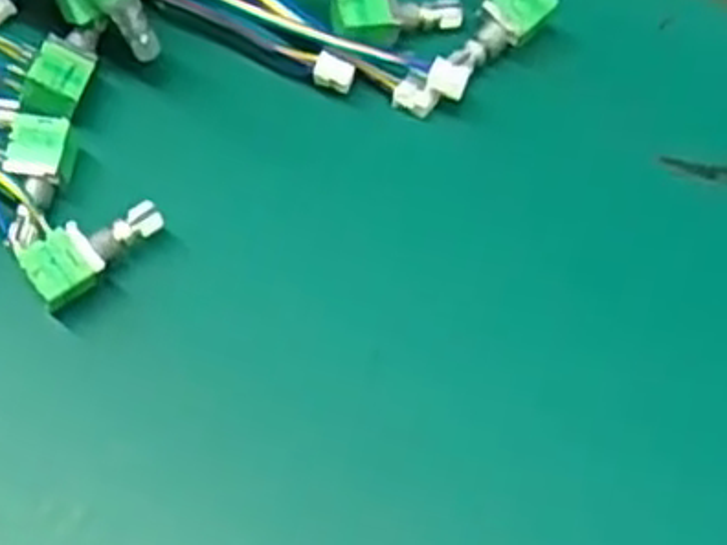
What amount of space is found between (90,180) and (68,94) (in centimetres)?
1.8

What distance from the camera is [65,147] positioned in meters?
0.233

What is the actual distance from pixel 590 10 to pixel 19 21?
0.127 metres

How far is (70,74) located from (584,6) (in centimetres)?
11.4

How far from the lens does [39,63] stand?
237 mm

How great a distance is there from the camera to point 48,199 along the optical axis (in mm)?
232

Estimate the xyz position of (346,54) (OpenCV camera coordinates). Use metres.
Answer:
(-0.004, -0.046, 0.246)

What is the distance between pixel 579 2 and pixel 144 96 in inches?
3.90

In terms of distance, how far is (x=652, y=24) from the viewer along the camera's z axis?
261 millimetres

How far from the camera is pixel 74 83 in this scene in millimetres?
239

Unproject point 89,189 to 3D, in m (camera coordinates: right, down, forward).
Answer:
(-0.057, -0.017, 0.239)

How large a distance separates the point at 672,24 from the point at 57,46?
134 mm

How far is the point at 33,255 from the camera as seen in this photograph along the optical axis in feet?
0.708

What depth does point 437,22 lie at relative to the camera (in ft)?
0.843

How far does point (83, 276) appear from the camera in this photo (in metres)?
0.218

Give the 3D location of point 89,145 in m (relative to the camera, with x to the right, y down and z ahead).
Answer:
(-0.058, -0.027, 0.243)

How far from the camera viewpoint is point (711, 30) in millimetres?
261
